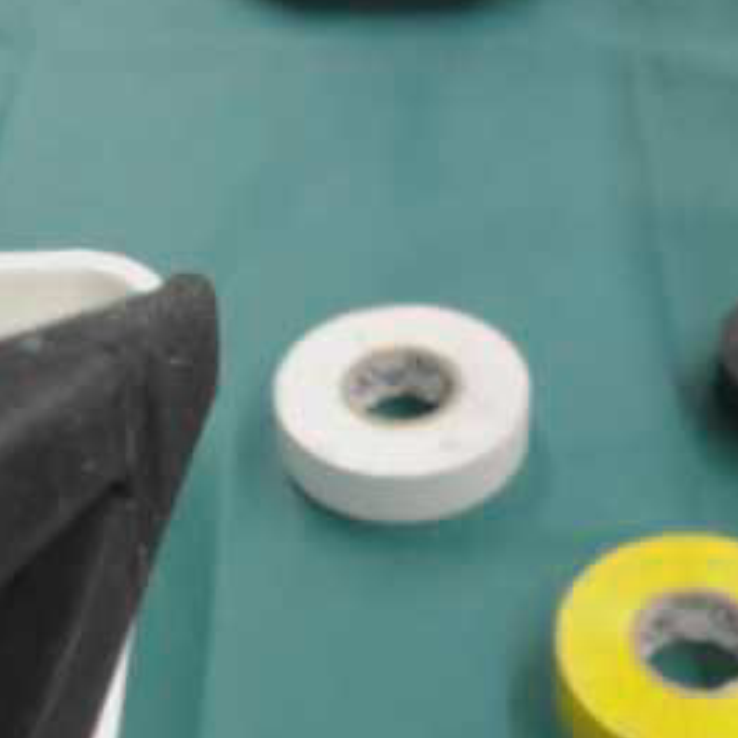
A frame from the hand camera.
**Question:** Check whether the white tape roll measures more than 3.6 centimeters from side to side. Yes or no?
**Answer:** Yes

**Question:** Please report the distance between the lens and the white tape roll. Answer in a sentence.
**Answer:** The scene depth at the white tape roll is 55.4 centimeters.

